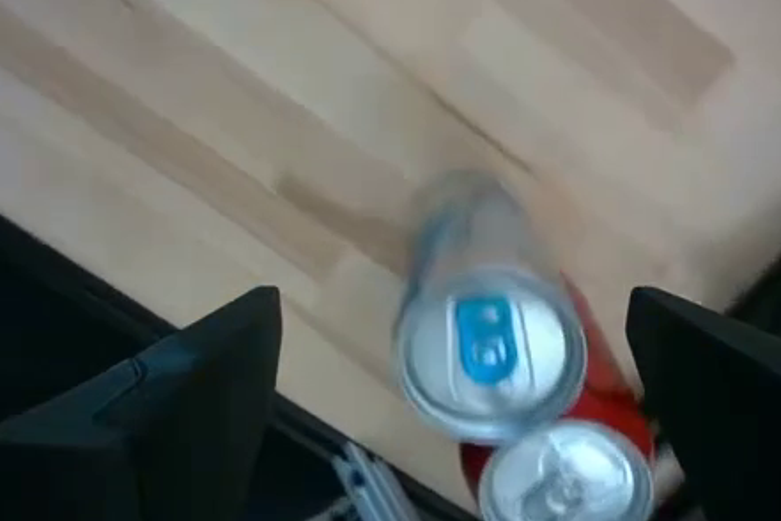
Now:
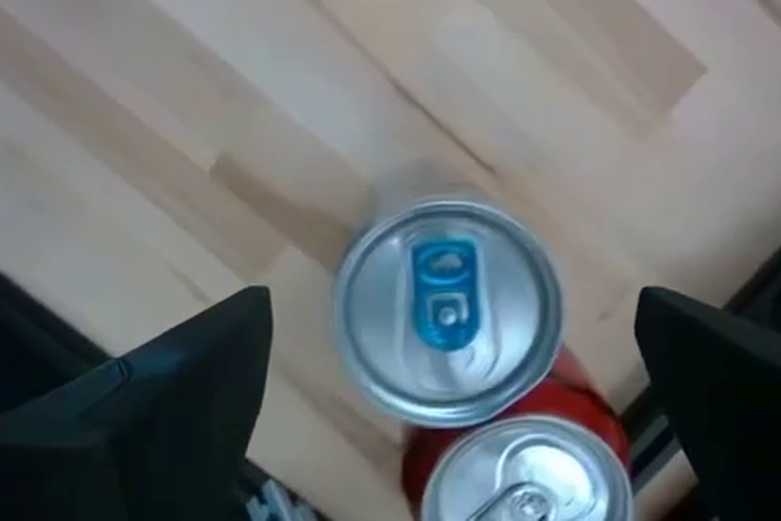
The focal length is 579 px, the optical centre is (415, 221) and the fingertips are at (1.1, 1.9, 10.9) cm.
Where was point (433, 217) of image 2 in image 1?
[471, 278]
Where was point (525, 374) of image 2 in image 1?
[558, 397]
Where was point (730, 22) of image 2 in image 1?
[759, 7]
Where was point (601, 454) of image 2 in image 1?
[624, 448]
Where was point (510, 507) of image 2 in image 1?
[552, 490]
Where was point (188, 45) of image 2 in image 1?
[243, 76]
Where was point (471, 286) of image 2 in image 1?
[508, 332]
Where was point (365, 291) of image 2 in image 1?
[421, 341]
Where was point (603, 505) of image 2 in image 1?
[629, 485]
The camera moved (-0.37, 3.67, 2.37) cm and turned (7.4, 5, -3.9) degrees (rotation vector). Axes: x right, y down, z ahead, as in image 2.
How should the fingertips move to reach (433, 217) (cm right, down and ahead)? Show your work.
Same point in image 1: (471, 278)
Lens distortion: small
Without the rotation = (471, 278) rotated by (-7.4, -5, 3.9) degrees = (414, 357)
Parallax in y = 357 - 217 = 140 px
Pixels from centre = 357 - 221 = 136 px
Depth = (focal length · move down - pixels from centre · move ahead) / parallax = (579 · 3.67 - 136 · 2.37) / 140 = (2124.93 - 322.32) / 140 = 1802.61 / 140 = 12.9 cm
Right of the camera = (x - centre x) · depth / focal length = (433 - 415) · 12.9 / 579 = 0.4 cm
Down from the camera = (y - centre y) · depth / focal length = (217 - 221) · 12.9 / 579 = -0.1 cm
Offset = (right, down, depth) - fingertips = (0.4, -0.1, 12.9) - (1.1, 1.9, 10.9) = (-0.7, -2.0, 2.0) cm
Between the fingers? no
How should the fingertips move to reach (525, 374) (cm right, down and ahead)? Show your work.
Same point in image 1: (558, 397)
Lens distortion: small
Without the rotation = (558, 397) rotated by (-7.4, -5, 3.9) degrees = (496, 487)
Parallax in y = 487 - 374 = 113 px
Pixels from centre = 487 - 221 = 266 px
Depth = (focal length · move down - pixels from centre · move ahead) / parallax = (579 · 3.67 - 266 · 2.37) / 113 = (2124.93 - 630.42) / 113 = 1494.51 / 113 = 13.2 cm
Right of the camera = (x - centre x) · depth / focal length = (525 - 415) · 13.2 / 579 = 2.5 cm
Down from the camera = (y - centre y) · depth / focal length = (374 - 221) · 13.2 / 579 = 3.5 cm
Offset = (right, down, depth) - fingertips = (2.5, 3.5, 13.2) - (1.1, 1.9, 10.9) = (1.4, 1.6, 2.3) cm
Between the fingers? no
